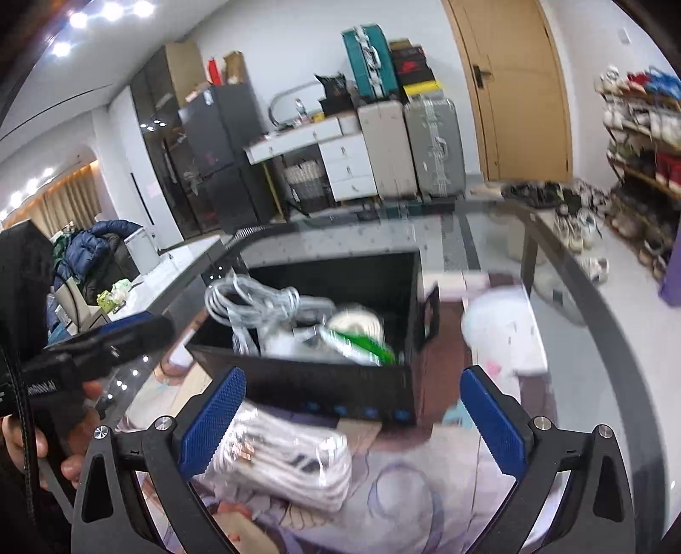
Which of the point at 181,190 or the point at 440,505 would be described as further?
the point at 181,190

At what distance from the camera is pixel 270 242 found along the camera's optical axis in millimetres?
650

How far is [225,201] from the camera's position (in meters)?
2.16

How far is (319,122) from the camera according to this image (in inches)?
61.70

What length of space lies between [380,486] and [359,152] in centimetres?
190.9

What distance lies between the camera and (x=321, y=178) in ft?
6.32

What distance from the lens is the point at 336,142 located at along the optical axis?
165.7 centimetres

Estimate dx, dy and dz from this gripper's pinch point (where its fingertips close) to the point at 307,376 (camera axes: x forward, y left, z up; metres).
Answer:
(0.018, 0.028, -0.011)

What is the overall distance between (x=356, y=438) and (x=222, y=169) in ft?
8.04

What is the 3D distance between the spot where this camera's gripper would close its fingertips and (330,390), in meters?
0.04

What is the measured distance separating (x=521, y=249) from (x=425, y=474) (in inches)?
13.35

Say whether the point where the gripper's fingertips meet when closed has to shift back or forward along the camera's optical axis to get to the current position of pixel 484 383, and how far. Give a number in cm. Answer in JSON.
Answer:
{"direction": "back", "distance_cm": 4.0}

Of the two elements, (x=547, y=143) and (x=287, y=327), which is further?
(x=547, y=143)

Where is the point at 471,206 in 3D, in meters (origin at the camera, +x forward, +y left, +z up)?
(0.489, -0.247, 0.186)

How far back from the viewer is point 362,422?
17.7cm

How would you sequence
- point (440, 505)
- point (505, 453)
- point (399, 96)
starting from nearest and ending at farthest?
1. point (505, 453)
2. point (440, 505)
3. point (399, 96)

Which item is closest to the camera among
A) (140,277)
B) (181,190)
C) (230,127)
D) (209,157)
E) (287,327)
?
(287,327)

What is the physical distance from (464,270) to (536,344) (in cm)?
15.2

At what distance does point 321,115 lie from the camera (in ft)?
5.19

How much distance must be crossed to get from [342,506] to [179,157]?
10.000 ft

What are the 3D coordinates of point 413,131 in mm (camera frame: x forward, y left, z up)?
(1461, -395, 1082)

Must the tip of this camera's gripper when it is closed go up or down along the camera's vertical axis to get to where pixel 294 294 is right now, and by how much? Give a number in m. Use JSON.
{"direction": "up", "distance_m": 0.038}

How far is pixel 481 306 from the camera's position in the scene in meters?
0.24

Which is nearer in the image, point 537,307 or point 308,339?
point 308,339

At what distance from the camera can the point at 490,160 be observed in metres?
1.80

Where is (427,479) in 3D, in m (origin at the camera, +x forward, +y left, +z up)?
(0.131, -0.047, -0.117)

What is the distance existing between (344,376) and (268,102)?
8.639 feet
